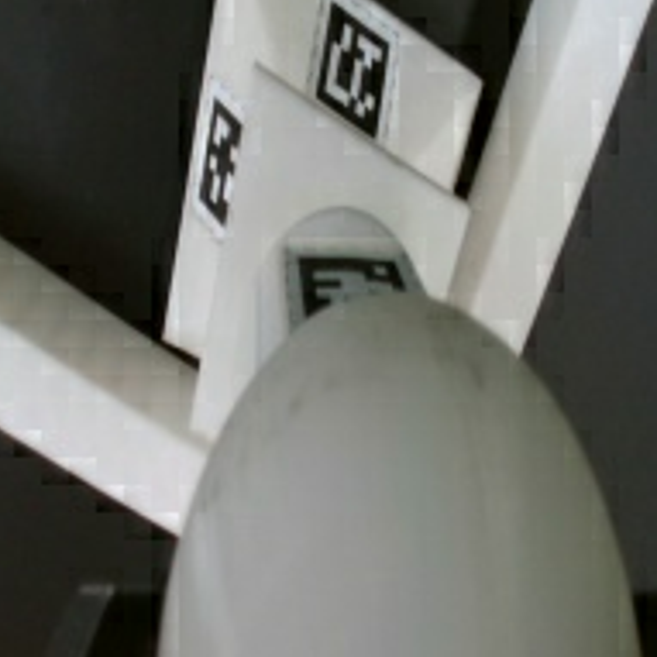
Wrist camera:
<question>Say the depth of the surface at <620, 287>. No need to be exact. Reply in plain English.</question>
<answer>Seen from the camera, the surface at <620, 287> lies at a depth of 21cm.</answer>
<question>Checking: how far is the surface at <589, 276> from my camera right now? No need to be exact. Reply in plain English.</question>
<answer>Along the camera's viewing axis, the surface at <589, 276> is 20cm out.</answer>
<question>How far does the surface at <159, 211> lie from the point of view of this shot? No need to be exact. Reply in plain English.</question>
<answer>The camera's distance to the surface at <159, 211> comes out to 19cm.</answer>
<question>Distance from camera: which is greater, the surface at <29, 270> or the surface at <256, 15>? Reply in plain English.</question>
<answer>As for the surface at <29, 270> and the surface at <256, 15>, the farther away is the surface at <29, 270>.</answer>
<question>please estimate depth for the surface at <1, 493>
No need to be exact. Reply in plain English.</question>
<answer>The surface at <1, 493> appears at a camera distance of 21cm.</answer>
